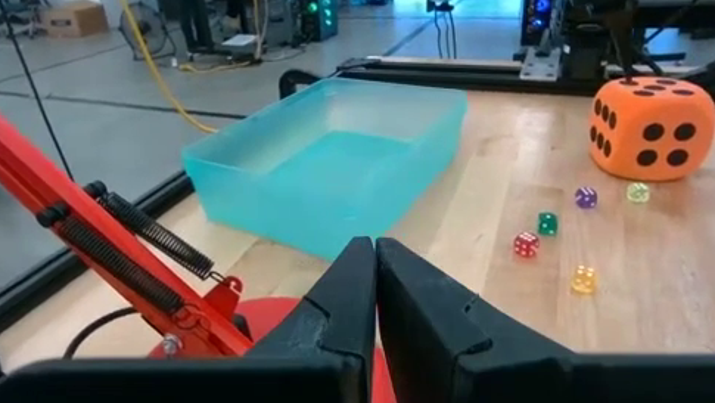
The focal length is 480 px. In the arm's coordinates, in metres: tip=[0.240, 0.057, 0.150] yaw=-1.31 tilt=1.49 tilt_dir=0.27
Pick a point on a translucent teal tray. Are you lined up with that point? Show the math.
Translucent teal tray: at (333, 158)
Going straight down, the gripper lands: below the image
Error right in the image ≈ -0.016 m
Error up in the image ≈ 0.405 m
Image right, in the arm's axes = (cos(yaw), sin(yaw)) = (cos(-1.31), sin(-1.31)) = (0.258, -0.966)
Image up, in the arm's axes = (-sin(yaw), cos(yaw)) = (0.966, 0.258)
Move = error right × image right + error up × image up = -0.016 × (0.258, -0.966) + 0.405 × (0.966, 0.258) = (0.387, 0.120) m
Goal = tip + move = (0.240, 0.057) + (0.387, 0.120) = (0.627, 0.177) m
Length of the move = √(0.387² + 0.120²) = 0.405 m
Lined up (within 0.02 m)? 0.405 ≥ 0.02, so no
